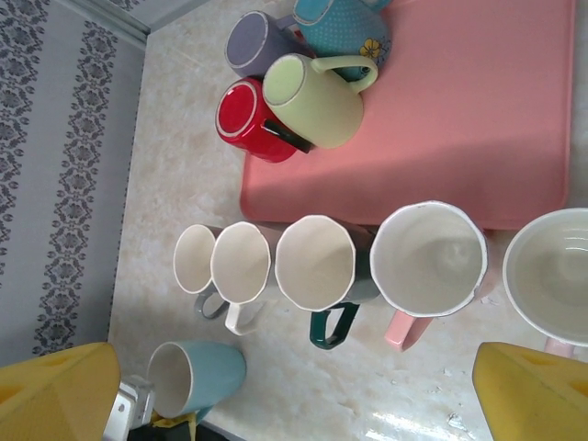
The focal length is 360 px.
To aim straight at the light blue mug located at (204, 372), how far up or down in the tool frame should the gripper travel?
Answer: Down by 258 mm.
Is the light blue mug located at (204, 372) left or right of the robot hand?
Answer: Left.
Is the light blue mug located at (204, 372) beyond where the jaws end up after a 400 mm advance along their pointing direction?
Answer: No.
